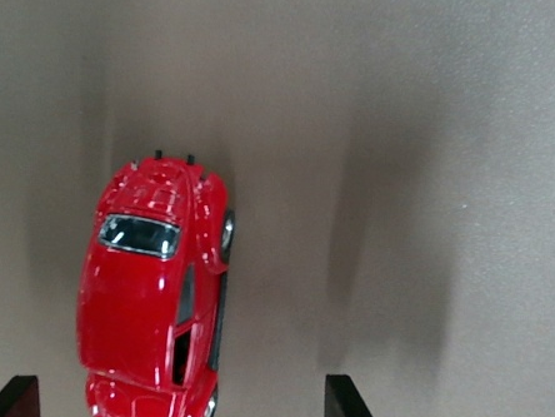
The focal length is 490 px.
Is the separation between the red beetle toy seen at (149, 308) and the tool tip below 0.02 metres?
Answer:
no
